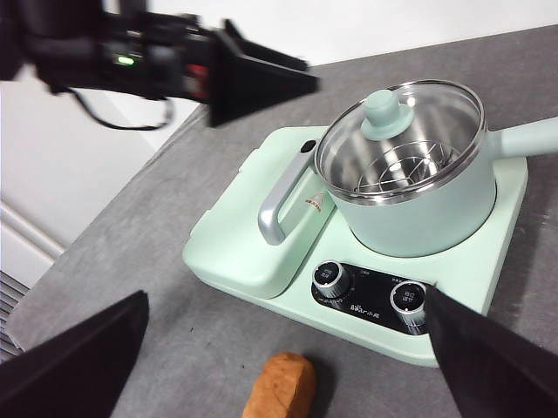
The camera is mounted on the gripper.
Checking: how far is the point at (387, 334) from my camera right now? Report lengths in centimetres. Somewhere near 34.5 centimetres.
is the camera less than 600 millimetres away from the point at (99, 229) no
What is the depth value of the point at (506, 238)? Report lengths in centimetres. Close to 35.8 centimetres.
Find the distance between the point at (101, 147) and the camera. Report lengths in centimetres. It's roughly 156.9 centimetres from the lens.
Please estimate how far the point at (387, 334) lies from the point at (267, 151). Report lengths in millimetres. Around 331 millimetres, point to point.
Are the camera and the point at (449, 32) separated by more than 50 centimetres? yes
